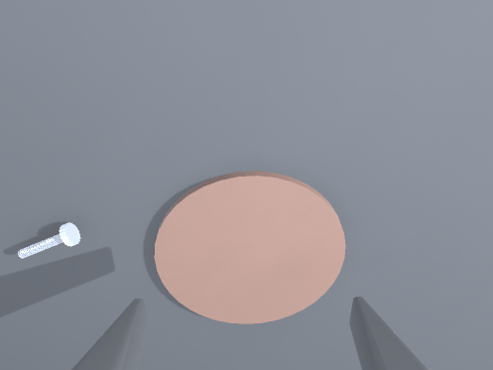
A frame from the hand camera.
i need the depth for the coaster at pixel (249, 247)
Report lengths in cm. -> About 18.9 centimetres.
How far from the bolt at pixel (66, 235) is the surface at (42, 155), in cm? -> approx 3.3 centimetres
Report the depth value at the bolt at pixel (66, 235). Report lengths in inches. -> About 6.9 inches.
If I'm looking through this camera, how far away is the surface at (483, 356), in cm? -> It's 24.3 centimetres away.
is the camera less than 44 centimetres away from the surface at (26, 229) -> Yes
